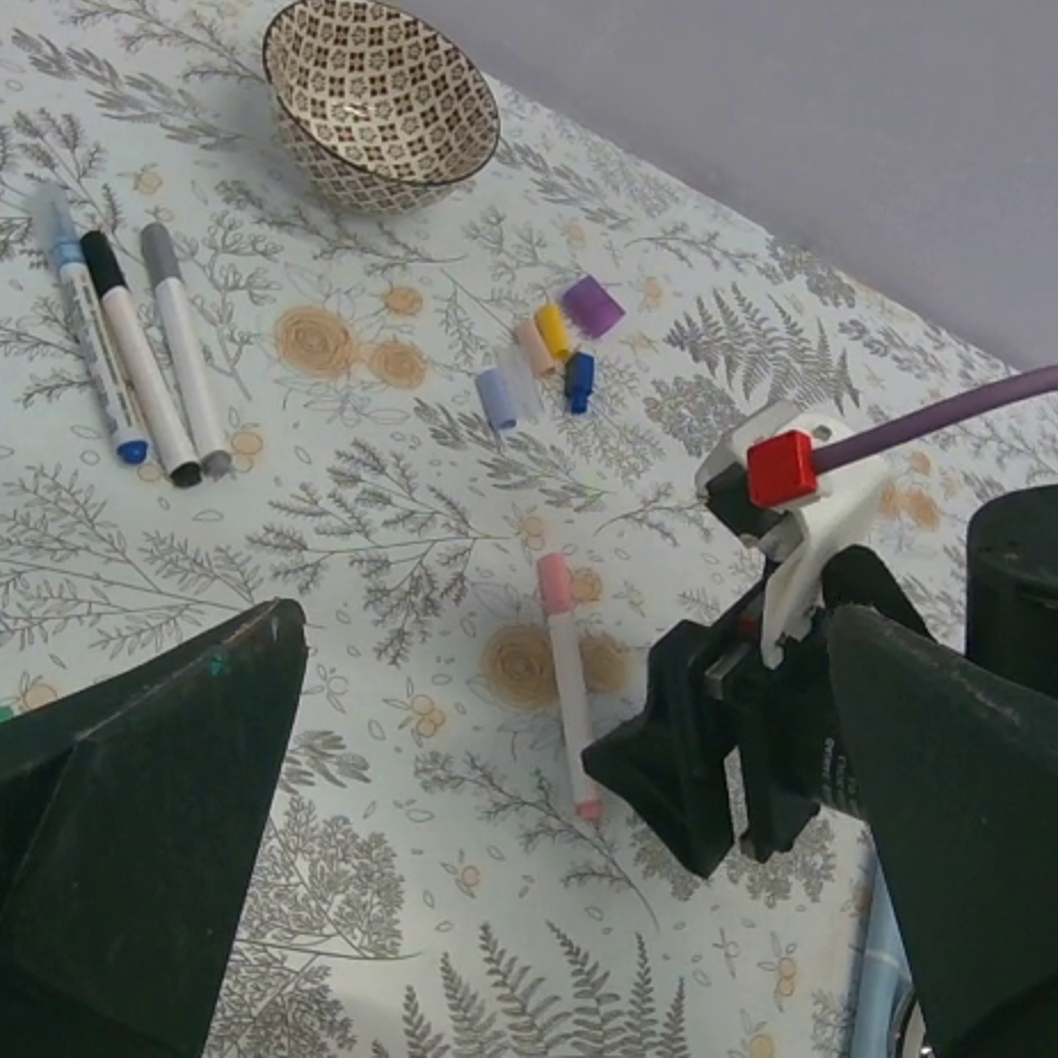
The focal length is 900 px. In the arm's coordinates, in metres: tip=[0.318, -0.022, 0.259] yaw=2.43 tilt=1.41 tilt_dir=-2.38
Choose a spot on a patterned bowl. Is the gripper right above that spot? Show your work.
Patterned bowl: pixel (382, 99)
Spot straight below the gripper: (263, 835)
Offset right in the image ~ -0.007 m, after correcting for the viewing angle (in raw pixels, the point is right of the landing spot)
Offset up in the image ~ 0.370 m
Image right, in the arm's axes = (cos(yaw), sin(yaw)) = (cos(2.43), sin(2.43)) = (-0.757, 0.653)
Image up, in the arm's axes = (-sin(yaw), cos(yaw)) = (-0.653, -0.757)
Move = offset right * image right + offset up * image up = -0.007 * (-0.757, 0.653) + 0.370 * (-0.653, -0.757) = (-0.236, -0.285) m
Goal = tip + move = (0.318, -0.022) + (-0.236, -0.285) = (0.082, -0.307) m
Length of the move = sqrt((-0.236)**2 + (-0.285)**2) = 0.370 m
Lined up (within 0.02 m)? 0.370 >= 0.02, so no
